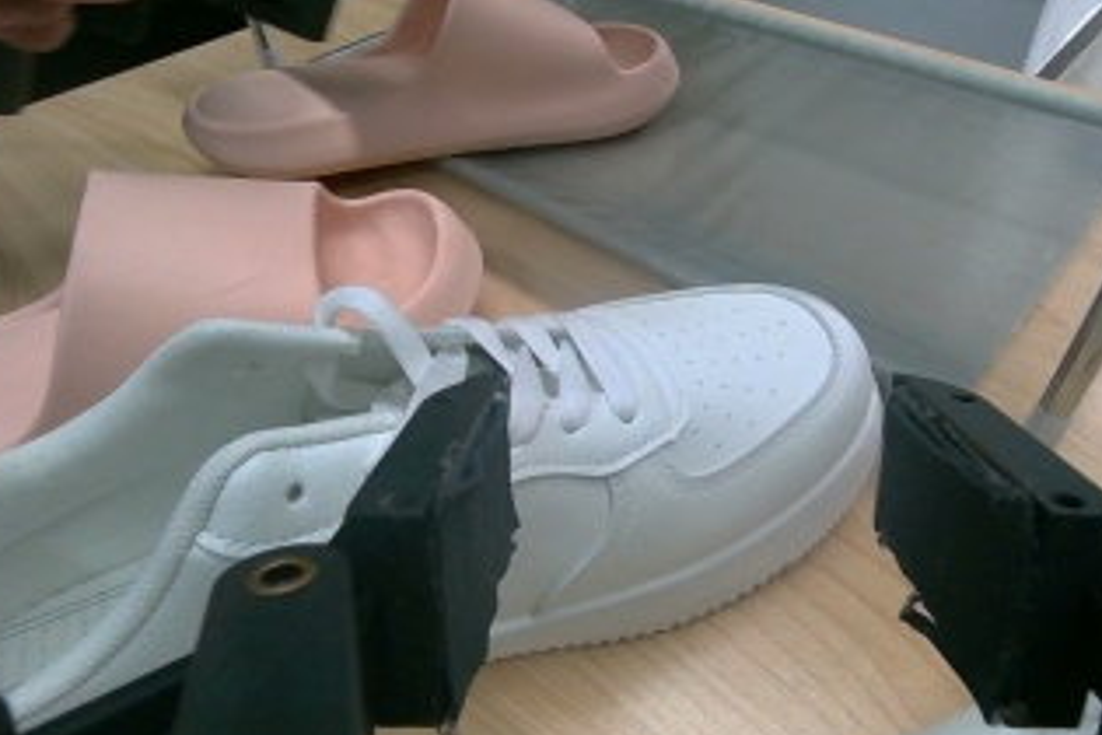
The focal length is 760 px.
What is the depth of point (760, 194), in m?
0.378
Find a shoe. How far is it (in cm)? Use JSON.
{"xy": [491, 75], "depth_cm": 38.4}
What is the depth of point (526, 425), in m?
0.179
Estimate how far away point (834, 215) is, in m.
0.362
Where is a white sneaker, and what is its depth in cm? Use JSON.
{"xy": [697, 404], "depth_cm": 20.1}
